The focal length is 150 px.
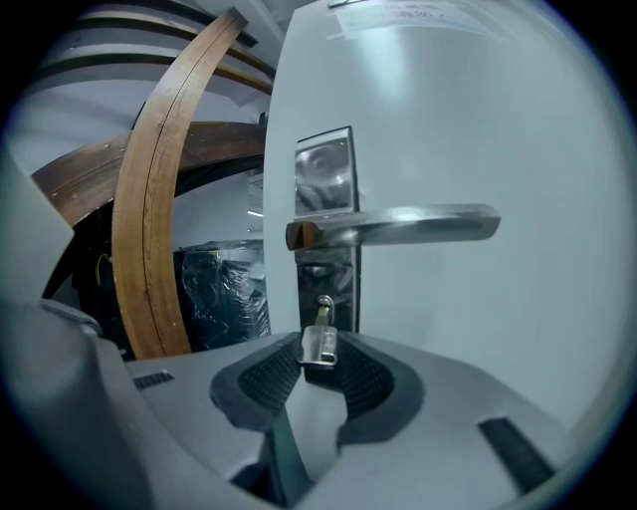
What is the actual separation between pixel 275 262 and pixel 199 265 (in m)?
0.738

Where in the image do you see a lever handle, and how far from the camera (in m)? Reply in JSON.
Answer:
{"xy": [398, 225], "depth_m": 0.070}

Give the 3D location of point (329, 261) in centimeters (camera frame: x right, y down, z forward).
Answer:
(1.0, 0.6, 14.6)

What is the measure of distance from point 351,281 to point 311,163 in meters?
0.132

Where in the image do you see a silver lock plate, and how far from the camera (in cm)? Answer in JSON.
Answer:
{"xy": [326, 180], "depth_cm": 14.4}

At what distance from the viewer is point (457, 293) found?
106 millimetres

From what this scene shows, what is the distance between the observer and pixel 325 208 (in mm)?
145

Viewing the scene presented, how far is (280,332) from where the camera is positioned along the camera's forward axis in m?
0.190

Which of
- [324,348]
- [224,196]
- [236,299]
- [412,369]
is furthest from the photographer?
[224,196]

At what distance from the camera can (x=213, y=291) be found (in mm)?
649

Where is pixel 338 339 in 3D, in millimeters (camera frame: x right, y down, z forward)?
(13, 60, 99)

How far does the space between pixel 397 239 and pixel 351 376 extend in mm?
87

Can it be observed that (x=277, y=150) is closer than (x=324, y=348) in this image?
No

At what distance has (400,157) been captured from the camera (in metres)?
0.118

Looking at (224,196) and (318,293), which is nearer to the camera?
(318,293)

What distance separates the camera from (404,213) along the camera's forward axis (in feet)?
0.226

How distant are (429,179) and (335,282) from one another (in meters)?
0.131

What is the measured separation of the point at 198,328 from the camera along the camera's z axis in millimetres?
721

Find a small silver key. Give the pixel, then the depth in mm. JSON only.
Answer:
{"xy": [318, 343], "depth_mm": 101}

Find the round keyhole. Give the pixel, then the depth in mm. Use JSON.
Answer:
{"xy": [322, 303], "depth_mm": 153}

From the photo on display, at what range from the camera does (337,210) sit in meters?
0.140
